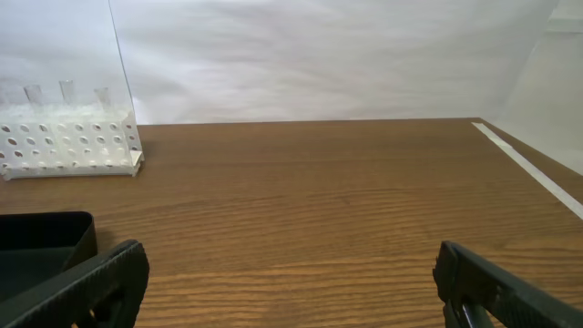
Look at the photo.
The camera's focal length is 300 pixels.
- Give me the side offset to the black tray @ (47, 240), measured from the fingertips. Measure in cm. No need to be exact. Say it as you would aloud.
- twenty-seven centimetres to the left
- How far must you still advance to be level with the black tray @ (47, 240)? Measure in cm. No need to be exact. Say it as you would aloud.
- thirteen centimetres
